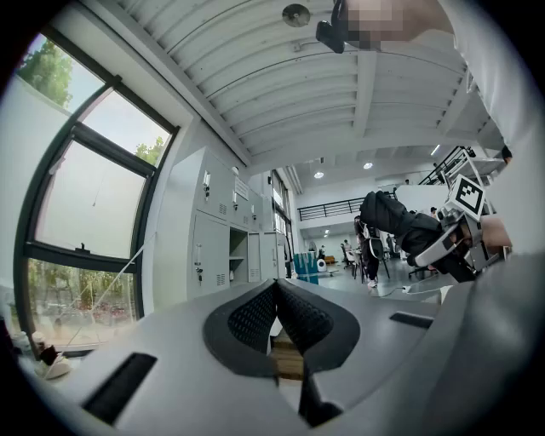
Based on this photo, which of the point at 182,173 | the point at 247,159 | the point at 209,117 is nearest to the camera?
the point at 182,173

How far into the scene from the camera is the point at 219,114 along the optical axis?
1.336 meters

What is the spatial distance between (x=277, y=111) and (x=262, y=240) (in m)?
1.633

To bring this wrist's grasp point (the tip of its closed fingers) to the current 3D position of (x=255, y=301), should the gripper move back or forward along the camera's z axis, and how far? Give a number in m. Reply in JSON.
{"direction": "back", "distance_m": 0.034}

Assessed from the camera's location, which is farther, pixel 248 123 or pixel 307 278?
pixel 307 278

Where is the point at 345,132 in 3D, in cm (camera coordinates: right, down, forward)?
(113.3, -134.6, 165.5)

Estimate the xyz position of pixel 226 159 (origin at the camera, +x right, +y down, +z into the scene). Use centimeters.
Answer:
(-67.1, -82.4, 167.5)

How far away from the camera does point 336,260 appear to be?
4905mm

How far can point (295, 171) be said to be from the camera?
18.846 feet

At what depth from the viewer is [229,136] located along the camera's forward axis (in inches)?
61.46

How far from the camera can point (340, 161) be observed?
525.9cm

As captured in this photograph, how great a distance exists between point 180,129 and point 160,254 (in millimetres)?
1348

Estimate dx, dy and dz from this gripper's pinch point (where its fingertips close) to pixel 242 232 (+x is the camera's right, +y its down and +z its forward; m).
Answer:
(-0.265, 0.066, 0.931)

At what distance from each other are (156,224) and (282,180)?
6.054m

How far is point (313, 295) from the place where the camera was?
77 mm

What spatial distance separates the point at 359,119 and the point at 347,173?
16.966 ft

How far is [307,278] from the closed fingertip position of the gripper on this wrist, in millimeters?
2318

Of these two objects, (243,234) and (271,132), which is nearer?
(243,234)

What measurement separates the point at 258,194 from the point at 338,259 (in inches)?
194.09

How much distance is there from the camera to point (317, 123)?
61.74 inches

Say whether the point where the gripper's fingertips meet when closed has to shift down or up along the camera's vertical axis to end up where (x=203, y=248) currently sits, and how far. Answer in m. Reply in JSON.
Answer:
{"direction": "down", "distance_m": 0.108}

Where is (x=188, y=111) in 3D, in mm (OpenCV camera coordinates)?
(-903, -1137, 984)

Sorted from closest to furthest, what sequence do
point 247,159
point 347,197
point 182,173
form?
point 182,173 → point 247,159 → point 347,197

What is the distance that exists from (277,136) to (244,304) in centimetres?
219.8

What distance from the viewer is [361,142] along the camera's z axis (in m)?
1.572

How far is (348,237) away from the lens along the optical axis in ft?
16.547

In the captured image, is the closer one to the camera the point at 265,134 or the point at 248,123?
the point at 248,123
